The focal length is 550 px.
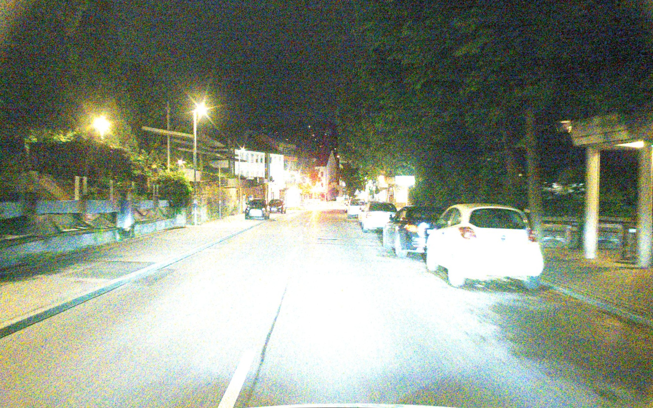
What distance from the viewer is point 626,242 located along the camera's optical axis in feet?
44.4

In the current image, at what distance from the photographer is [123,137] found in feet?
174

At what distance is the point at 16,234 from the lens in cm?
1193

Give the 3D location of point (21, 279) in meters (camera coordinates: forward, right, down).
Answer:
(9.96, -5.64, 1.37)

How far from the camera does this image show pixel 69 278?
1030 cm

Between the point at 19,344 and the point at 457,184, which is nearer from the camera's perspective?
the point at 19,344

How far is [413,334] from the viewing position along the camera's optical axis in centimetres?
645

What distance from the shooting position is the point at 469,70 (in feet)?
50.9

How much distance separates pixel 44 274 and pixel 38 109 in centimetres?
1694

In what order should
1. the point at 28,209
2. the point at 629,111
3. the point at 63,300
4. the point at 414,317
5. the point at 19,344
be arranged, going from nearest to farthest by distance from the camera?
the point at 19,344 → the point at 414,317 → the point at 63,300 → the point at 629,111 → the point at 28,209

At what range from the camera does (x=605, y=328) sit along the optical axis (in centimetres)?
701

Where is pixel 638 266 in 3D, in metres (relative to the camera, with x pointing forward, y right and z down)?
(11.85, 6.62, 1.35)

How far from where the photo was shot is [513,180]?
19.9 meters

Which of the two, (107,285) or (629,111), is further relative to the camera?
(629,111)

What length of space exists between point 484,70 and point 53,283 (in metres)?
10.1

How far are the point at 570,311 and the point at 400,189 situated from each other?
40023mm

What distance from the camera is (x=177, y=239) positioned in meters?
20.7

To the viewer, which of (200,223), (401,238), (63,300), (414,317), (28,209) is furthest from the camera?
(200,223)

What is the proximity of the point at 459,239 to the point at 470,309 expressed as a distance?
2323 mm

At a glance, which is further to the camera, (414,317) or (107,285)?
(107,285)

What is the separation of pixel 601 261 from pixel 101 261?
477 inches

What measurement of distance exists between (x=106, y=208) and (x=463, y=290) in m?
12.5

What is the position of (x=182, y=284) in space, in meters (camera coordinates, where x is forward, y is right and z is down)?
(10.50, -2.86, 1.52)
